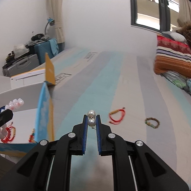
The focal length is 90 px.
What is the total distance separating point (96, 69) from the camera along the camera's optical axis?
27.57 inches

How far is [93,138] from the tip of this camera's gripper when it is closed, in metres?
0.160

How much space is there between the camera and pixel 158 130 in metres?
0.265

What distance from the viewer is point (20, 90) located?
268 mm

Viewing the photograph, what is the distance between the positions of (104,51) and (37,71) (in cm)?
87.8

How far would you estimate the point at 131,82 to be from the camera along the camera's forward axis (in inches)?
21.79

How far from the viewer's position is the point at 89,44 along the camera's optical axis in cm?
112.6

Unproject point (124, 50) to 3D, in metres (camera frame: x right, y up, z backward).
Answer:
(0.377, 0.587, -1.038)

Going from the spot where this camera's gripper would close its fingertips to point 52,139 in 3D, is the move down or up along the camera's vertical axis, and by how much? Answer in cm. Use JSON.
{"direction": "down", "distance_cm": 9.6}

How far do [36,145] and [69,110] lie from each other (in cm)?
29.6

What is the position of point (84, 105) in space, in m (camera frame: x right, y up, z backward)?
(-0.044, -0.040, -0.375)

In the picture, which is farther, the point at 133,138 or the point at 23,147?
the point at 133,138

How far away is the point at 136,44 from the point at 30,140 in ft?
4.306

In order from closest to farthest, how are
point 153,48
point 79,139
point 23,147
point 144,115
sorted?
point 79,139 < point 23,147 < point 144,115 < point 153,48

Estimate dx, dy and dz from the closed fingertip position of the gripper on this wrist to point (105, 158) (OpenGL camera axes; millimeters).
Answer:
(32, -140, -79)

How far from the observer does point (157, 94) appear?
45.6cm

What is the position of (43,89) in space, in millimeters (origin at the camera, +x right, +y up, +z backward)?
(-170, 21, -260)

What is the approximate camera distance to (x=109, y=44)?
1054 mm

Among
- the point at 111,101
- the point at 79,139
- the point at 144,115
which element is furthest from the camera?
the point at 111,101

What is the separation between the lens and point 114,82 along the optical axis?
54.5 cm

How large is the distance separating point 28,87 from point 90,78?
0.381m

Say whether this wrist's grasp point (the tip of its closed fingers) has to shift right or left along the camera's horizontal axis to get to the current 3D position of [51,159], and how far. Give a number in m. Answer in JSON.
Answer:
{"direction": "left", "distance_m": 0.035}

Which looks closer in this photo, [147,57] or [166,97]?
[166,97]

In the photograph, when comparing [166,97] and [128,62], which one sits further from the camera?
[128,62]

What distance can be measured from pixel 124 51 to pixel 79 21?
772mm

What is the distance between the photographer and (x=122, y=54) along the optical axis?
100.1 cm

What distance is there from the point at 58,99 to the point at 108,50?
39.44 inches
